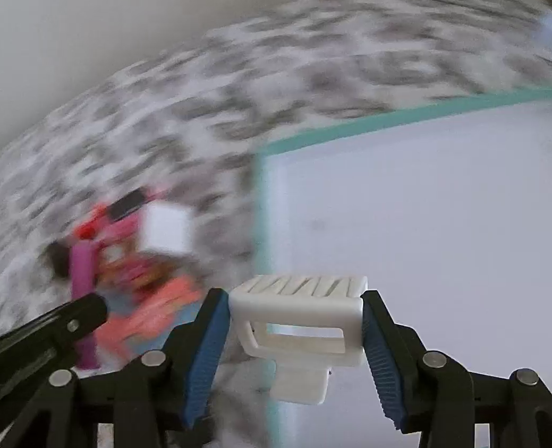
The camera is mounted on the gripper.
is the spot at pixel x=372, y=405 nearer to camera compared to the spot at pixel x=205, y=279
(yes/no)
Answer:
Yes
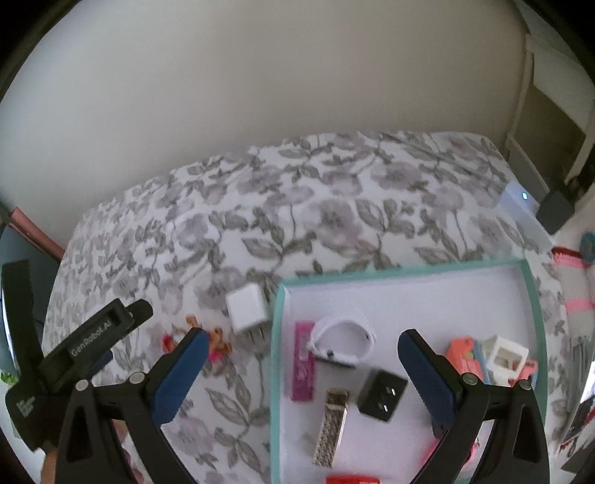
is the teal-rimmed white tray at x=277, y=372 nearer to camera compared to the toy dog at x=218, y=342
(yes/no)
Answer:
Yes
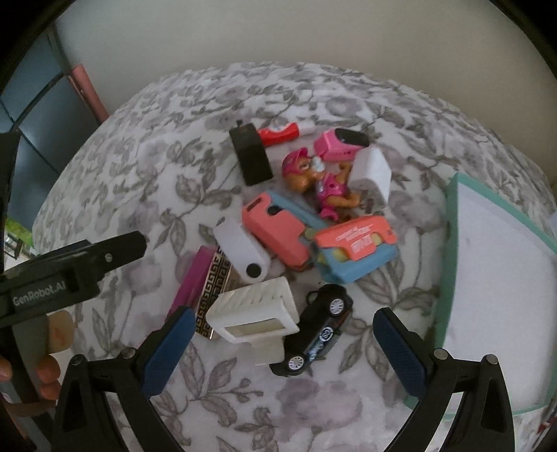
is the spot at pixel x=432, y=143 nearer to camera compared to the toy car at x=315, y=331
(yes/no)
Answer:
No
